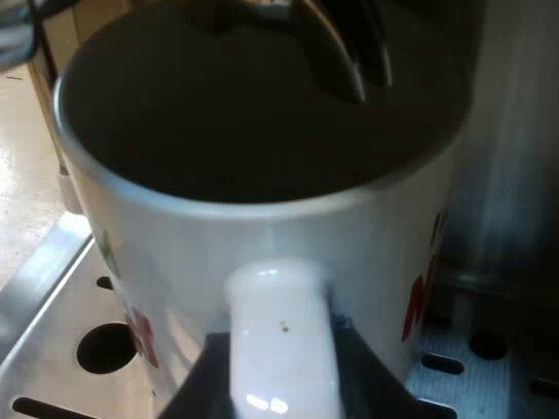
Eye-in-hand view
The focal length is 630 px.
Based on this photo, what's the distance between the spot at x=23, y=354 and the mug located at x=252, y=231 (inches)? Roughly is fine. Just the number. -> 5
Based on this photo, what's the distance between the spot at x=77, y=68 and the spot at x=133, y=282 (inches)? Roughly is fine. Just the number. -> 2
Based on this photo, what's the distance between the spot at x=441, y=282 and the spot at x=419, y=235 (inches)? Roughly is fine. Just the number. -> 4
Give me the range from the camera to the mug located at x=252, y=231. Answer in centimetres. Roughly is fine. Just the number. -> 10
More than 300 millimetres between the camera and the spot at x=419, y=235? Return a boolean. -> False
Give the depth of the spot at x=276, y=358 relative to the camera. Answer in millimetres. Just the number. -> 89
